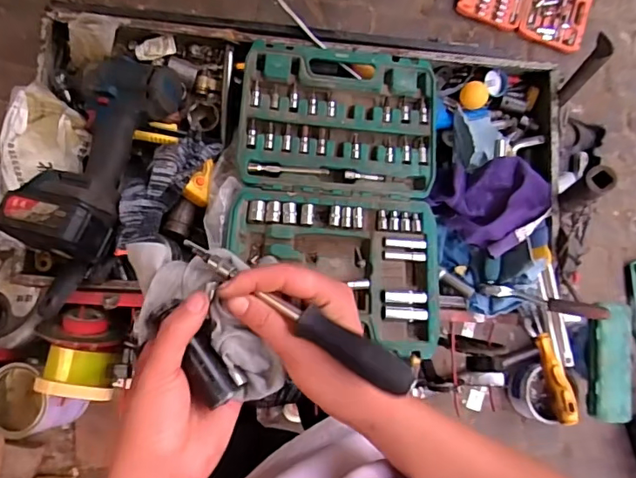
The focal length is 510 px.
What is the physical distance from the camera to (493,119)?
0.716m

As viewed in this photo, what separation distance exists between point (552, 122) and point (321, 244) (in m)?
0.366

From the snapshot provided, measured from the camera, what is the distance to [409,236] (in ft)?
2.021

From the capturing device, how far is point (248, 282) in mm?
333

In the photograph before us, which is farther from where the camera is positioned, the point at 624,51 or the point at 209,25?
the point at 624,51

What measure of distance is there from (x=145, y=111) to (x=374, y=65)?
0.293 m

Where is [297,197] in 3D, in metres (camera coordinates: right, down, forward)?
(-0.025, -0.050, 0.608)

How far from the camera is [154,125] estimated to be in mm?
652

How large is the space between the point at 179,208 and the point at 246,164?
10.8 cm

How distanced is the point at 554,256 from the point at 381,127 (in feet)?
0.934

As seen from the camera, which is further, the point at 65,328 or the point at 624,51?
the point at 624,51

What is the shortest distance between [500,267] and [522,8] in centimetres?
104.5

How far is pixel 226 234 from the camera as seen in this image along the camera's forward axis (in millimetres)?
593

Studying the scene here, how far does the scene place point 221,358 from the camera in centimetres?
34.2

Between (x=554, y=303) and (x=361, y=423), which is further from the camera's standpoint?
(x=554, y=303)

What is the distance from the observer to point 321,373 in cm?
33.5

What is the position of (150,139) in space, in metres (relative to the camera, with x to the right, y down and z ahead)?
(-0.212, -0.126, 0.642)

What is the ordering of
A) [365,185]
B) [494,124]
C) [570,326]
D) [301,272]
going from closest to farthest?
[301,272], [365,185], [494,124], [570,326]

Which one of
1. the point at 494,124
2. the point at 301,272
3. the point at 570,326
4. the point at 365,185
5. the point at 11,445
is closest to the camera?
the point at 301,272

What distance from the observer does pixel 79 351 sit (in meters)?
0.622

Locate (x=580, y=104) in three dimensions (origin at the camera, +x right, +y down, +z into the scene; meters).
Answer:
(0.728, -0.373, 1.407)

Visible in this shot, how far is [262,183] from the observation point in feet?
2.009

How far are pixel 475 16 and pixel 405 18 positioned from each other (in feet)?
0.630
